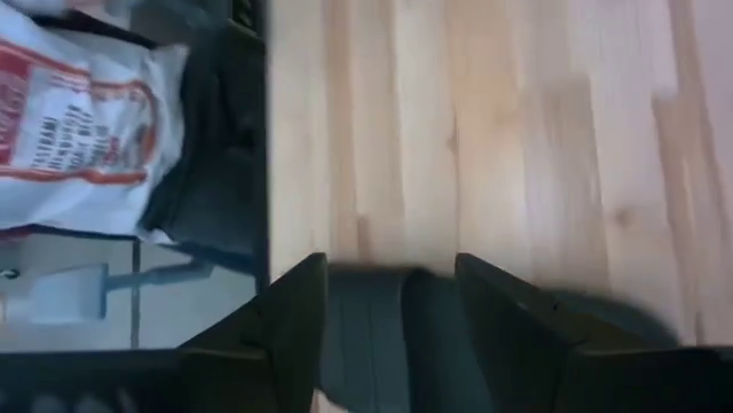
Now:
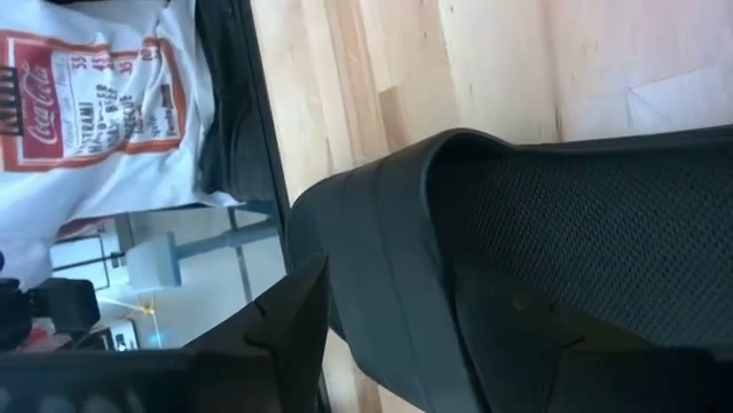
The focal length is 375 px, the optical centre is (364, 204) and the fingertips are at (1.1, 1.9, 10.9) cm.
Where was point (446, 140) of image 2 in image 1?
[411, 272]
